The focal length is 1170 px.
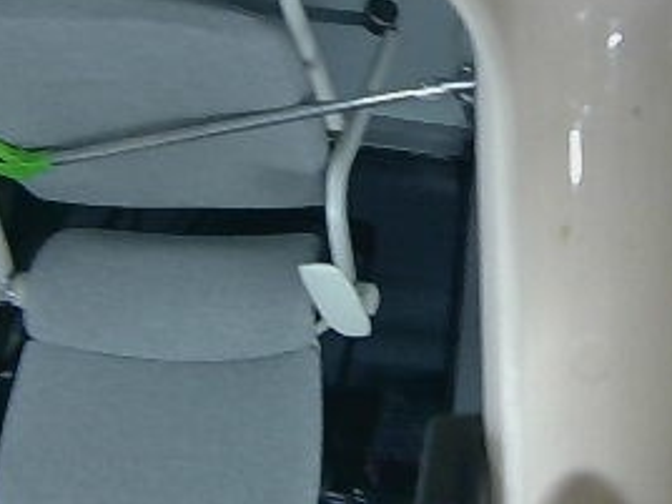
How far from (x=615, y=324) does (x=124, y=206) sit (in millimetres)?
1805

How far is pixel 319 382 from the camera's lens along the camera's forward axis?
173.7 cm

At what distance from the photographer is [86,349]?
181.9 centimetres

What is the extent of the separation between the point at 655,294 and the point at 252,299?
160.6 cm

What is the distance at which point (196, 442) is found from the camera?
1.74 meters

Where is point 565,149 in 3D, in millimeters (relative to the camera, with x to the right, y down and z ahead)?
(29, -13, 147)

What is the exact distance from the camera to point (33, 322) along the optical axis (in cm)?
183.1

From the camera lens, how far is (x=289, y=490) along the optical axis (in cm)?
169.4

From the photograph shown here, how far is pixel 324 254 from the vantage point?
175.9cm

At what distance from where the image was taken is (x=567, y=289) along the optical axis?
14.7cm

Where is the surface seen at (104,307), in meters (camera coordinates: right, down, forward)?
(-0.333, 0.078, 1.801)

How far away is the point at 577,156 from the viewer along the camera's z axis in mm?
147

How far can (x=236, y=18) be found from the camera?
1436mm

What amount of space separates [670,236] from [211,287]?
163.6cm

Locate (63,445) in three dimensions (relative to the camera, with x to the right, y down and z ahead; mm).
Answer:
(-383, 274, 1785)

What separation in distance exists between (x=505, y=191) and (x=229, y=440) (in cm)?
161.8

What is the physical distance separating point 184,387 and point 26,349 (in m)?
0.25
